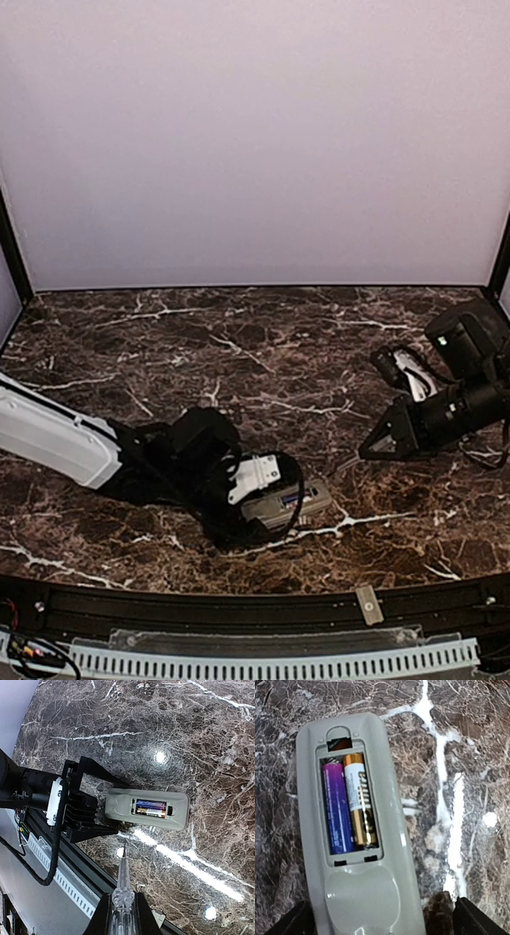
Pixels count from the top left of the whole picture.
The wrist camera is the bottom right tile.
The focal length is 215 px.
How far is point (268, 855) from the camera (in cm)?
10.5
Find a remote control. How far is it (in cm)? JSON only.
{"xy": [365, 897], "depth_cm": 8.2}
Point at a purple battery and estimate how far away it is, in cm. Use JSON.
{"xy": [338, 806], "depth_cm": 9.3}
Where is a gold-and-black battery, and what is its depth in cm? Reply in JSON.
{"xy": [359, 801], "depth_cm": 9.3}
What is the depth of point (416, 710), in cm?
13.3
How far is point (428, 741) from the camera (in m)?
0.126
